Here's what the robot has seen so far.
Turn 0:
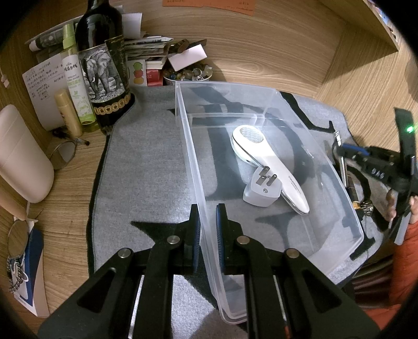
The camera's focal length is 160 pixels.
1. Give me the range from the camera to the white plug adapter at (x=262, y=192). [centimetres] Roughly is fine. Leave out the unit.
17
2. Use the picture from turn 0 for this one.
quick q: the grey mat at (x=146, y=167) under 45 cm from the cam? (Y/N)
Y
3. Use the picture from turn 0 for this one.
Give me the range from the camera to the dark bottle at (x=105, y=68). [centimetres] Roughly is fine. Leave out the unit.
14
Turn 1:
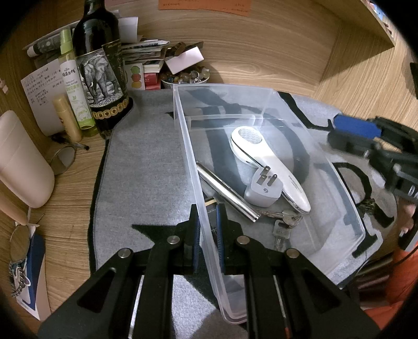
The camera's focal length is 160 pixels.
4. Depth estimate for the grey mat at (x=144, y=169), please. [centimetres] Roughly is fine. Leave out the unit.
20
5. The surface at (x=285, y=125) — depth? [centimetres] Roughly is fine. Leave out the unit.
22
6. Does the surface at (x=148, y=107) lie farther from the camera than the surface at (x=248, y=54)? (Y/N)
N
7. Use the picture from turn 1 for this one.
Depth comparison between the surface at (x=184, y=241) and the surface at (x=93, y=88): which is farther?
surface at (x=93, y=88)
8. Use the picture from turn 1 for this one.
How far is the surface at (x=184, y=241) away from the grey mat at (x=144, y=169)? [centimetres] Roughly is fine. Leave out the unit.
15
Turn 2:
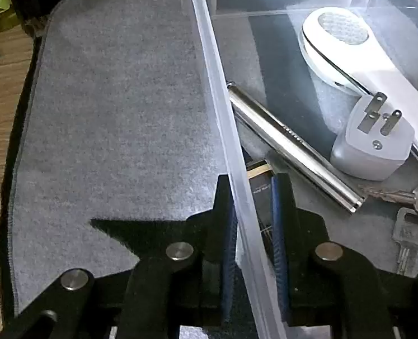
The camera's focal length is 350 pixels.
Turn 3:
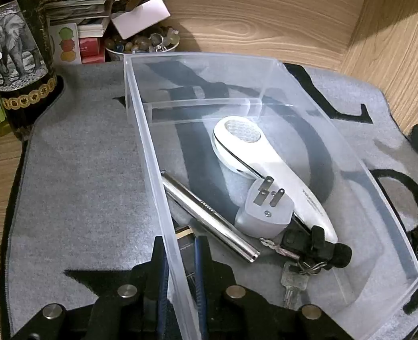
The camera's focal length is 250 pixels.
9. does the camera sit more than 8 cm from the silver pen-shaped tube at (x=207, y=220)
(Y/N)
Y
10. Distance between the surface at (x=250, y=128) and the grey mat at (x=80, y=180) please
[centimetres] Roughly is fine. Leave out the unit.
16
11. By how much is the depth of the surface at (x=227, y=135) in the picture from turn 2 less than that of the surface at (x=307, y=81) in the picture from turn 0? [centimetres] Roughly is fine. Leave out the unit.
29
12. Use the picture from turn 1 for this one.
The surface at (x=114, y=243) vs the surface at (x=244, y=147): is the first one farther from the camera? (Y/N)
N
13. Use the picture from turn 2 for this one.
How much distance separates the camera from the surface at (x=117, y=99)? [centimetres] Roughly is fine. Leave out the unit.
21
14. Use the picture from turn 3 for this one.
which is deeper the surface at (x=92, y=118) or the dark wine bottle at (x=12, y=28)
surface at (x=92, y=118)
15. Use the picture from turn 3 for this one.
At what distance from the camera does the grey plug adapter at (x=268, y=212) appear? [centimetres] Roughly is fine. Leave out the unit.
17
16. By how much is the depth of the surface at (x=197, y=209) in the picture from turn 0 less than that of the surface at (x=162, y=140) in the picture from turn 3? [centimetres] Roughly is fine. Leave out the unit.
13
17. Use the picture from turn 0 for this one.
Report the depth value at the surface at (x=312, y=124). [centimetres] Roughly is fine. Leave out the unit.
33
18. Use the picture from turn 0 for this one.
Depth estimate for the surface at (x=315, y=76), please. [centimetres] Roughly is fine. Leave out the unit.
39
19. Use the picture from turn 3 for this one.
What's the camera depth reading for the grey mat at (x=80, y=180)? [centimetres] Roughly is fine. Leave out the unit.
19
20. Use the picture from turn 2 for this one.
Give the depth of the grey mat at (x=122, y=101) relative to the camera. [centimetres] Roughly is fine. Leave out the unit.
21
